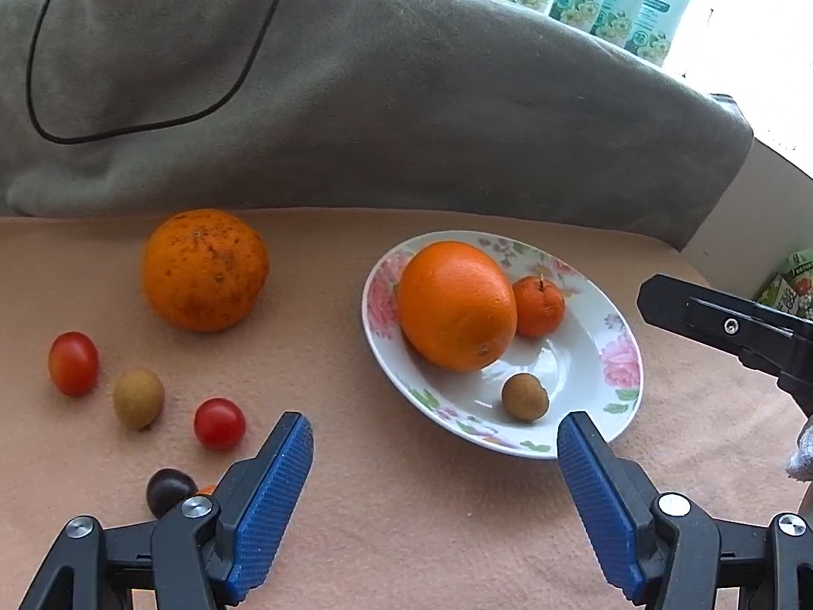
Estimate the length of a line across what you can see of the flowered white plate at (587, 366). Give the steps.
Actual size ≈ 17.5 cm
Opposite edges: (370, 271), (633, 416)
Apparent size = √((633 - 370)² + (416 - 271)²) = 300 px
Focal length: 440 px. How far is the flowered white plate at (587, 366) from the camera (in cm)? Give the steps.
Depth = focal length × actual size / apparent size = 440 × 17.5 / 300 = 25.7 cm
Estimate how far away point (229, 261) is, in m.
0.208
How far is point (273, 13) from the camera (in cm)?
19.8
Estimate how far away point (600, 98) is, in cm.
30.7
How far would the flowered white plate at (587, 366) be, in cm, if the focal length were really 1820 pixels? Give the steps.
Depth = focal length × actual size / apparent size = 1820 × 17.5 / 300 = 106.2 cm
